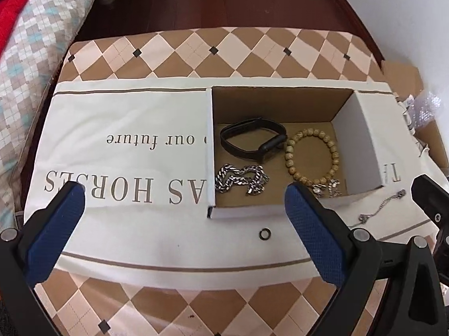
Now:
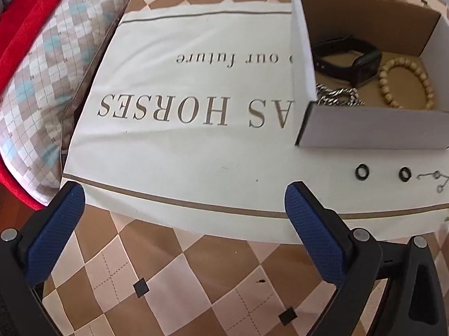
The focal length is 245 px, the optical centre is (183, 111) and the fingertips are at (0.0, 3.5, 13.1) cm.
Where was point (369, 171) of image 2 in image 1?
[270, 233]
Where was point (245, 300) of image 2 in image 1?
[182, 329]
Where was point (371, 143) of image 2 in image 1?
[273, 213]
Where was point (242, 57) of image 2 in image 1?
[162, 139]
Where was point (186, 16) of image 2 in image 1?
[114, 91]
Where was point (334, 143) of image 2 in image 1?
[239, 216]
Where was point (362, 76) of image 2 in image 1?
[268, 154]
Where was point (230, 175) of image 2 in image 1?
[158, 242]
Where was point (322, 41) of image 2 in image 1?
[233, 125]
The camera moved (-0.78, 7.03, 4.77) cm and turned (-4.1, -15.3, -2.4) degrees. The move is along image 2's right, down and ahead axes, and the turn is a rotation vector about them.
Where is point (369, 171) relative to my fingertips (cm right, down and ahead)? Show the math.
In image 1: (270, 233)
Lens distortion: too large to triangulate
Estimated depth ≈ 15.6 cm
Right of the camera ≈ 15.4 cm
Down from the camera ≈ 5.0 cm
Offset = (right, down, depth) - fingertips = (15.4, 5.0, 15.6) - (0.0, 3.5, 13.1) = (15.4, 1.5, 2.5) cm
Is that point where the fingertips would close? no
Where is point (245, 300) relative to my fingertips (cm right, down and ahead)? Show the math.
In image 1: (182, 329)
Lens distortion: too large to triangulate
Estimated depth ≈ 14.0 cm
Right of the camera ≈ 4.7 cm
Down from the camera ≈ 14.3 cm
Offset = (right, down, depth) - fingertips = (4.7, 14.3, 14.0) - (0.0, 3.5, 13.1) = (4.7, 10.8, 0.9) cm
Is that point where the fingertips would close? no
